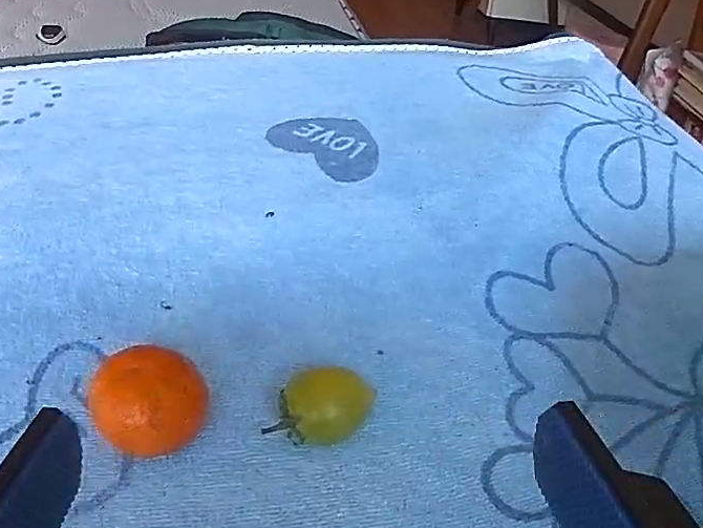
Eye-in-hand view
Would it be false to say the orange at (147, 400) is to the right of the green tomato at (327, 405) from the camera's view?
A. no B. yes

B

In a photo editor, should I drag the green tomato at (327, 405) right or left to bring it horizontally closer to the orange at (147, 400)?
A. right B. left

B

